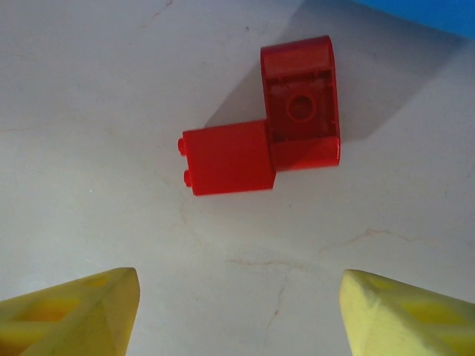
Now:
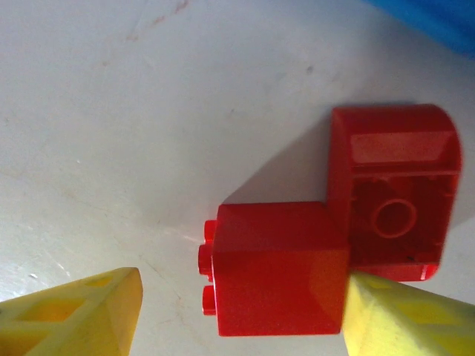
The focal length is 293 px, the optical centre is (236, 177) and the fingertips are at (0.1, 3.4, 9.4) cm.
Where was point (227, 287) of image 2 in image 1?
[193, 158]
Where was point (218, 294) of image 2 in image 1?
[189, 165]
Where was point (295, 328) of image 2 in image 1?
[241, 186]
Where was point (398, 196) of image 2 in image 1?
[302, 92]
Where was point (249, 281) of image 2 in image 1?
[206, 152]
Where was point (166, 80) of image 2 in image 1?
[163, 48]
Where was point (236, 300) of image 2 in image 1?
[200, 167]
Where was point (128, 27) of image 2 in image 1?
[141, 20]
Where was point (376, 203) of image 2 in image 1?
[288, 98]
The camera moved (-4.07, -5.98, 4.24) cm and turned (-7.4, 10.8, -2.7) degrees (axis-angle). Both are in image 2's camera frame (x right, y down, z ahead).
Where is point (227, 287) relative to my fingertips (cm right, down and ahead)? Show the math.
In image 1: (193, 158)
Lens distortion: small
Without the rotation = (193, 158) rotated by (7.4, -10.8, 2.7) degrees = (135, 114)
Disparity in y = 114 - 287 = -173 px
Pixels from centre = 114 - 177 = -63 px
Depth = (focal length * move down - pixels from centre * move ahead) / disparity = (293 * (-5.98) - (-63) * 4.24) / (-173) = (-1752.14 - (-267.12)) / (-173) = -1485.02 / (-173) = 8.6 cm
Right of the camera = (x - centre x) * depth / focal length = (227 - 236) * 8.6 / 293 = -0.3 cm
Down from the camera = (y - centre y) * depth / focal length = (287 - 177) * 8.6 / 293 = 3.2 cm
Offset = (right, down, depth) - fingertips = (-0.3, 3.2, 8.6) - (0.1, 3.4, 9.4) = (-0.4, -0.2, -0.8) cm
Between the fingers? yes
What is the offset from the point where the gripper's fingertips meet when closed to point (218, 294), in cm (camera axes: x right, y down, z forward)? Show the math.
In image 1: (189, 165)
Lens distortion: small
Without the rotation = (189, 165) rotated by (7.4, -10.8, 2.7) degrees = (130, 121)
Disparity in y = 121 - 294 = -173 px
Pixels from centre = 121 - 177 = -56 px
Depth = (focal length * move down - pixels from centre * move ahead) / disparity = (293 * (-5.98) - (-56) * 4.24) / (-173) = (-1752.14 - (-237.44)) / (-173) = -1514.7 / (-173) = 8.8 cm
Right of the camera = (x - centre x) * depth / focal length = (218 - 236) * 8.8 / 293 = -0.5 cm
Down from the camera = (y - centre y) * depth / focal length = (294 - 177) * 8.8 / 293 = 3.5 cm
Offset = (right, down, depth) - fingertips = (-0.5, 3.5, 8.8) - (0.1, 3.4, 9.4) = (-0.6, 0.1, -0.6) cm
Between the fingers? yes
